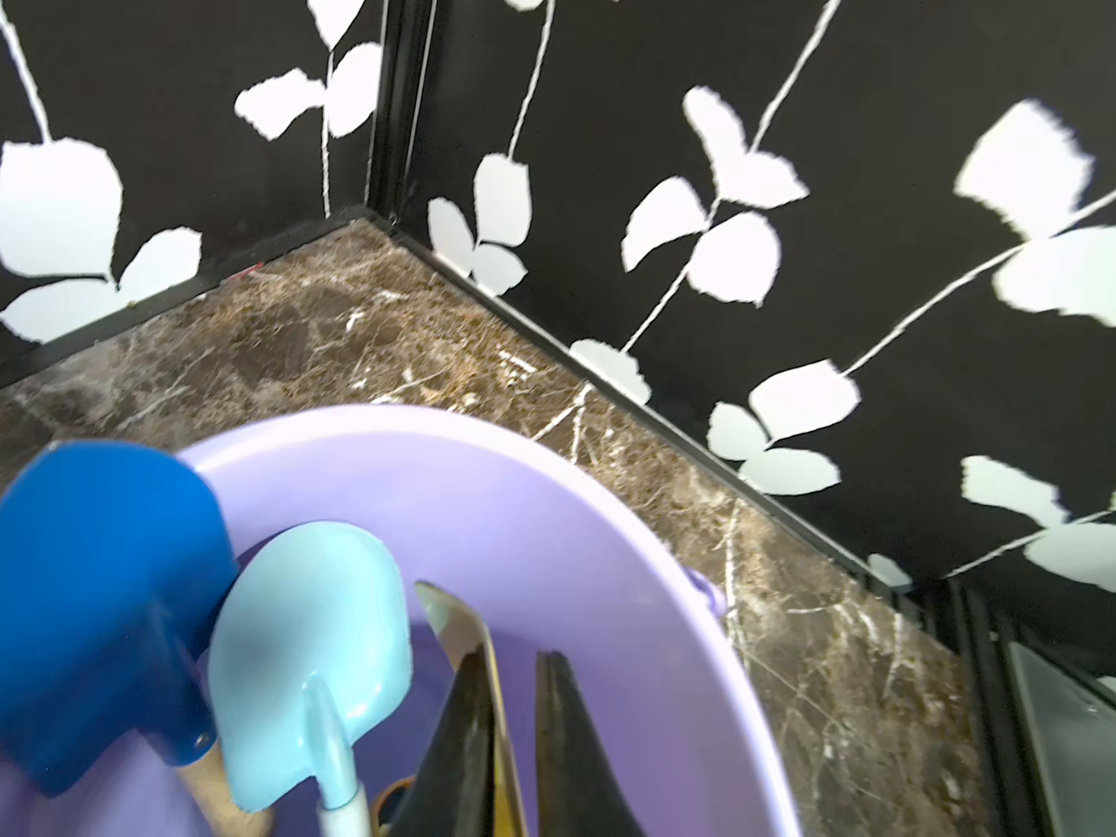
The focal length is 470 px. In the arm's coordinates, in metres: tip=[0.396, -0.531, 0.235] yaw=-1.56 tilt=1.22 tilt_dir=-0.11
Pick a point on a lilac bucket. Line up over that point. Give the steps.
Lilac bucket: at (491, 521)
Spot straight below the gripper: (392, 784)
Error right in the picture ≈ 0.010 m
Error up in the picture ≈ 0.066 m
Picture right, in the arm's axes = (cos(yaw), sin(yaw)) = (cos(-1.56), sin(-1.56)) = (0.011, -1.000)
Picture up, in the arm's axes = (-sin(yaw), cos(yaw)) = (1.000, 0.011)
Move = error right × picture right + error up × picture up = 0.010 × (0.011, -1.000) + 0.066 × (1.000, 0.011) = (0.066, -0.009) m
Goal = tip + move = (0.396, -0.531) + (0.066, -0.009) = (0.462, -0.540) m
Distance to move = √(0.066² + (-0.009)²) = 0.067 m
Lined up before the move (within 0.02 m)? 0.067 ≥ 0.02, so no
